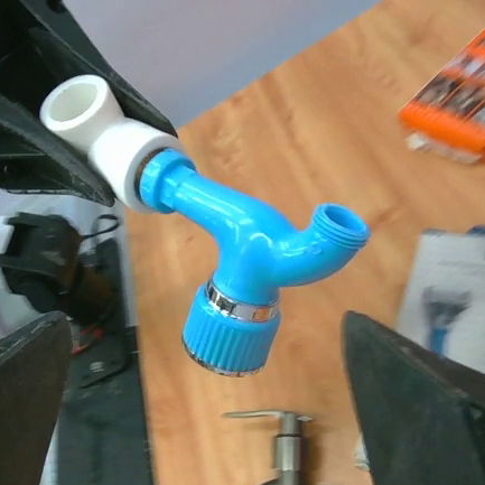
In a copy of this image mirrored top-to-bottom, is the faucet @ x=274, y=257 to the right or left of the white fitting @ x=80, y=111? right
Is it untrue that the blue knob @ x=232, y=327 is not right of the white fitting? yes
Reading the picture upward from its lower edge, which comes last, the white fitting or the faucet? the white fitting
